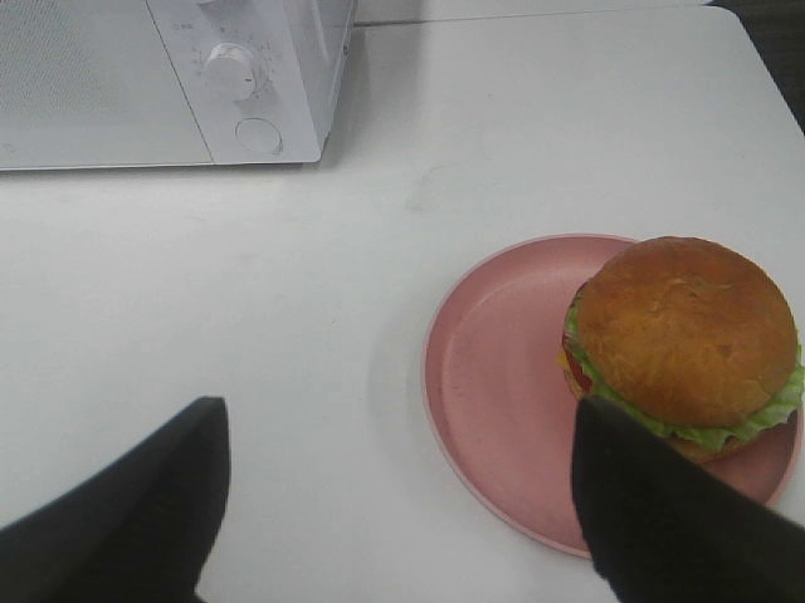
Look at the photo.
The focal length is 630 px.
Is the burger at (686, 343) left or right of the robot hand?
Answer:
right
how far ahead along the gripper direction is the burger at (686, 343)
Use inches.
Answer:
6
